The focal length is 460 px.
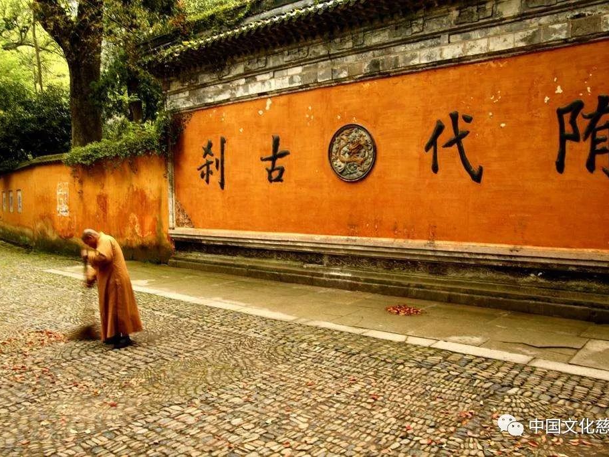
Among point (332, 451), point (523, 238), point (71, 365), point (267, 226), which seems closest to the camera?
point (332, 451)

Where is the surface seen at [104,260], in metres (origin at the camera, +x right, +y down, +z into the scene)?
(-2.36, 0.38, 5.47)

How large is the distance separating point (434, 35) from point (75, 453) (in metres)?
7.25

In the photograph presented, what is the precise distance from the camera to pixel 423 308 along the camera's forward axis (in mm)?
6882

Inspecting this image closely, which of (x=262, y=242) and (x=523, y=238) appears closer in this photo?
(x=523, y=238)

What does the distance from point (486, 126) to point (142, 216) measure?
907cm

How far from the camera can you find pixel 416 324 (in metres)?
6.05

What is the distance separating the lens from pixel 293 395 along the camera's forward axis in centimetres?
406

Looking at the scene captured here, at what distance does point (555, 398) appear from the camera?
12.4 ft

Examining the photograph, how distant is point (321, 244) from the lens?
8818 mm

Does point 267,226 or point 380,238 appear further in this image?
point 267,226

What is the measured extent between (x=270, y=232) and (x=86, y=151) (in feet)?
24.1

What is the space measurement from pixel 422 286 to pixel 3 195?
19577 millimetres

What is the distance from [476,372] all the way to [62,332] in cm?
521

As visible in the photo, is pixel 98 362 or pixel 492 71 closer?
pixel 98 362

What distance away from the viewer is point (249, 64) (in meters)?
10.0

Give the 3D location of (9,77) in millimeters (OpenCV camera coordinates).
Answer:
(-14706, -7521, 23126)

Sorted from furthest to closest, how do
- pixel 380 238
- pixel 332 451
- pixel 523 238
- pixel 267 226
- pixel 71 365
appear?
1. pixel 267 226
2. pixel 380 238
3. pixel 523 238
4. pixel 71 365
5. pixel 332 451

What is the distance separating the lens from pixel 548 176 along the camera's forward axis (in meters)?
6.44

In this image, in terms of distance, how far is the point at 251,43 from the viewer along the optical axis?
31.6 ft

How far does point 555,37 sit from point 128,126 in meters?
11.9

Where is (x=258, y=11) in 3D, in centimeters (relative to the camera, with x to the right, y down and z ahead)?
(-103, -487, 1037)

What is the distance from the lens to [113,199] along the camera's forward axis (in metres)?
13.2
